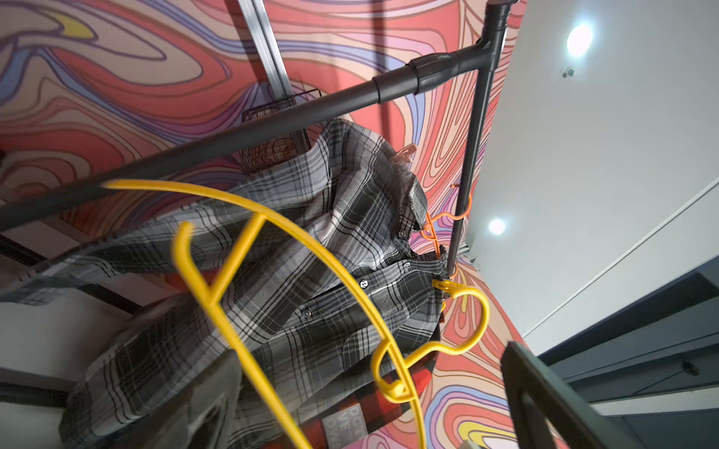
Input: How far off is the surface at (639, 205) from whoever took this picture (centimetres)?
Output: Maybe 126.6 cm.
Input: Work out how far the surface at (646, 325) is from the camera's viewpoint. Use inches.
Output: I'd estimate 71.2 in.
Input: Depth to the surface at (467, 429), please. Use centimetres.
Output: The depth is 73.2 cm.
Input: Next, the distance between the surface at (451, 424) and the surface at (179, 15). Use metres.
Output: I get 1.052 m.
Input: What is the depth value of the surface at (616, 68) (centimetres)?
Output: Somewhere near 115.8 cm.
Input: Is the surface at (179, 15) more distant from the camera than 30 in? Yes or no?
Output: No
